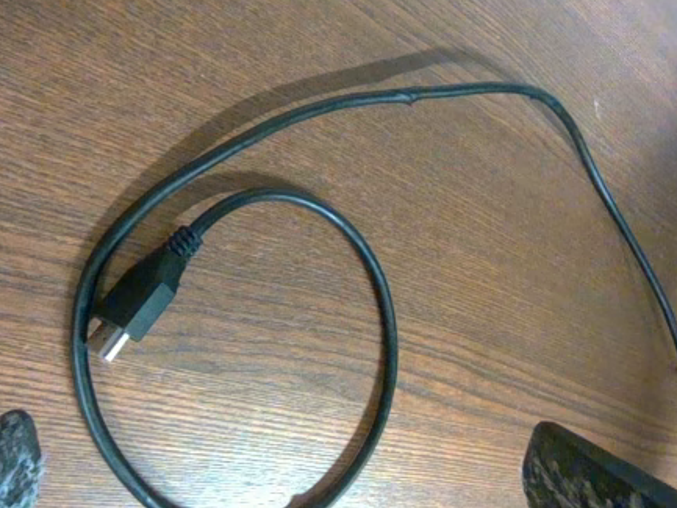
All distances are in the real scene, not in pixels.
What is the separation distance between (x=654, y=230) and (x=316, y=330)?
1.081 feet

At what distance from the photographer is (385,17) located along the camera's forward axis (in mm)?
253

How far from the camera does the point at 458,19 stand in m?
0.286

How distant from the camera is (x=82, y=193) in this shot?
165 mm

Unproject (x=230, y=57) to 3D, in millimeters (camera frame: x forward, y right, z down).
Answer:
(201, -43, -79)

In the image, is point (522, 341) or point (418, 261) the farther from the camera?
point (522, 341)

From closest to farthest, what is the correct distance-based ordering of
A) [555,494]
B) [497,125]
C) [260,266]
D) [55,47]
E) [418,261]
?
[555,494] → [55,47] → [260,266] → [418,261] → [497,125]

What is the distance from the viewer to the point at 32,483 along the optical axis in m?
0.086

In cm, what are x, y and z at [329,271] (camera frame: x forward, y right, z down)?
(22.7, -0.5, 0.8)

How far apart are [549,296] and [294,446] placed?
0.199m

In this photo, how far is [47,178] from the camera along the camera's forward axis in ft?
0.521

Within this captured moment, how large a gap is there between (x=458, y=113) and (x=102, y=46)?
0.606ft

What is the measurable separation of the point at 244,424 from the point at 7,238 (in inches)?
4.35

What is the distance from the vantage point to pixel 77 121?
16.5 centimetres

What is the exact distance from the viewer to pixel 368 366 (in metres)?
0.239

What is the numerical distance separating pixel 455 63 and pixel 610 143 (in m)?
0.166

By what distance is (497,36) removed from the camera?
12.09 inches

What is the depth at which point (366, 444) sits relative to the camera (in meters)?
0.236

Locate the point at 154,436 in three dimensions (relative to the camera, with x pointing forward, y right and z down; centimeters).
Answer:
(17.7, -6.7, 6.6)

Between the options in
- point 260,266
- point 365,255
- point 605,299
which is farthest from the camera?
point 605,299

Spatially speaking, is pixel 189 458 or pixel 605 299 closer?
pixel 189 458

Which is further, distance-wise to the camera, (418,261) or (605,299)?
(605,299)

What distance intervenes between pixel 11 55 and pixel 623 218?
0.388m
